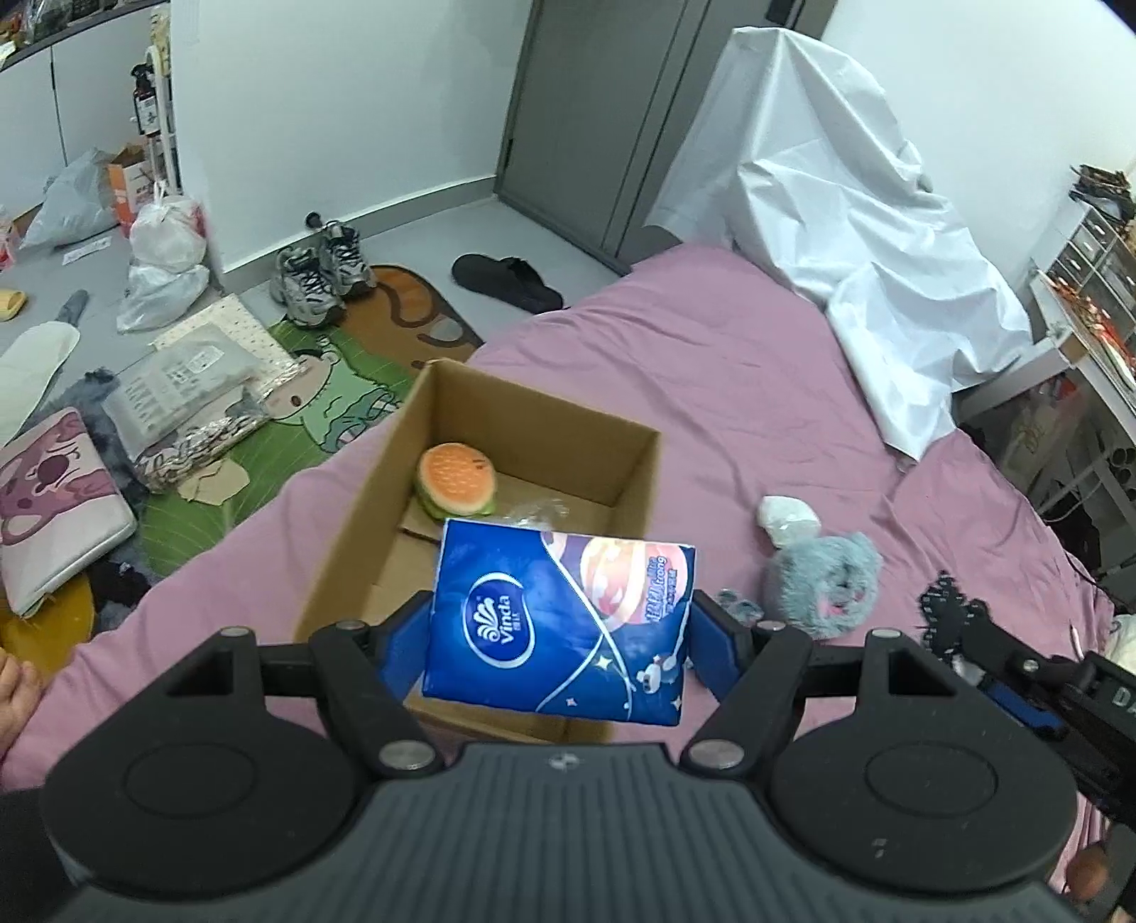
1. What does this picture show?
It shows a gripper holding a blue pack of tissues over a cardboard box on a pink bed in a cluttered room.
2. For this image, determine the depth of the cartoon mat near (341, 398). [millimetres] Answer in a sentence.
The distance between the lens and the cartoon mat near (341, 398) is 944 mm.
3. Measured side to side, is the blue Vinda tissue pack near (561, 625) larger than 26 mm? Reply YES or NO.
YES
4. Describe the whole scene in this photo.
A black gripper holds a blue Vinda tissue pack above an open cardboard box on a bed with a pink sheet. A toy that looks like a burger is in the box, and a fluffy blue-grey item lies on the bed beside it. Shoes, bags and a colourful cartoon mat are on the floor near a grey door.
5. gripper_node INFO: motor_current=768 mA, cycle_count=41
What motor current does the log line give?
The motor current is 768 mA.
